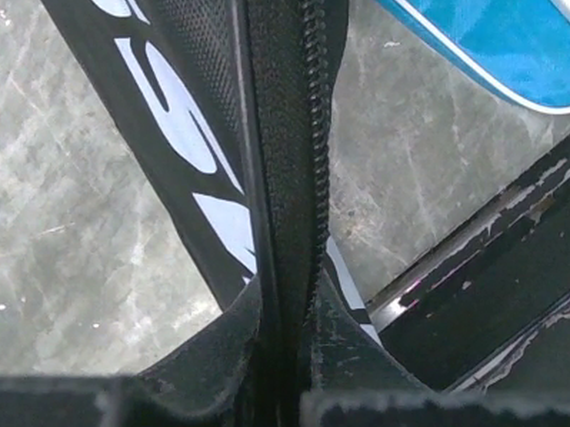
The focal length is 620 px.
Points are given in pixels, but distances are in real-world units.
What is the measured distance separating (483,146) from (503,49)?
0.161 ft

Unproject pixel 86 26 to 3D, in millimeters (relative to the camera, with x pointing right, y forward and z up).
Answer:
(-76, 240, 72)

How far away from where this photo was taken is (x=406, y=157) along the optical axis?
0.288 meters

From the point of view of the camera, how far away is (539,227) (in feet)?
0.982

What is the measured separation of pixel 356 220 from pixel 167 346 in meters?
0.113

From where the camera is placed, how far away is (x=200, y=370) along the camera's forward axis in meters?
0.083

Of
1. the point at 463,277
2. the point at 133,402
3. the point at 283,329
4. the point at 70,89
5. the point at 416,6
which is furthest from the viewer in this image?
the point at 463,277

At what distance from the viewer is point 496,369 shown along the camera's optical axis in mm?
314

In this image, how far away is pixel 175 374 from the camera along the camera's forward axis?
8.2cm

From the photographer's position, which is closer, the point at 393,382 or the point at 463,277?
the point at 393,382

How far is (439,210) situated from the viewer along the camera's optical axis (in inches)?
11.65

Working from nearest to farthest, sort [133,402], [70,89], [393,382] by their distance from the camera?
[133,402], [393,382], [70,89]

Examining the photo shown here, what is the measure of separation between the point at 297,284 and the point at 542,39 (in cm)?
20.6

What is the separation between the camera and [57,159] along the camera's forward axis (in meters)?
0.284

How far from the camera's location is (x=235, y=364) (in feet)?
0.280

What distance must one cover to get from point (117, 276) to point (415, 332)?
0.150 metres

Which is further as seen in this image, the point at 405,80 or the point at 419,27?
the point at 405,80

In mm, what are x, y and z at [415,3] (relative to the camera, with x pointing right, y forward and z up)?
(55, 254, 88)

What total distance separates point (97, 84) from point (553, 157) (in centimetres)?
21.1

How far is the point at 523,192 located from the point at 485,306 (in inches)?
2.42

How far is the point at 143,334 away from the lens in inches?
12.19

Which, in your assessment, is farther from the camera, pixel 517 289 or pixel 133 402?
pixel 517 289

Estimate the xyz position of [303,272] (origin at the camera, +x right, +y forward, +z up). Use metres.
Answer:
(0.003, 0.105, -0.010)
